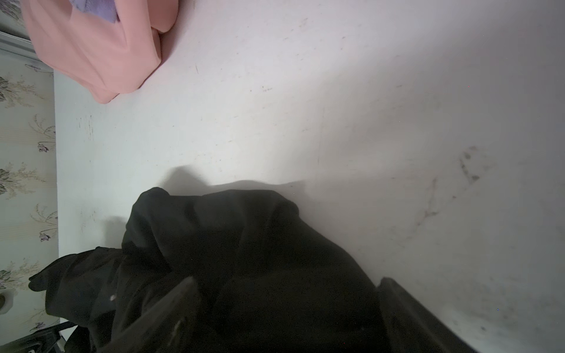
Tell me whether the jaws would still fall short of the pink sweatshirt seen at (91, 51) once pushed 10 centimetres along their axis. Answer yes or no. -> Yes
side-to-side offset of the pink sweatshirt seen at (91, 51) from fingertips -> Left 20.1 centimetres
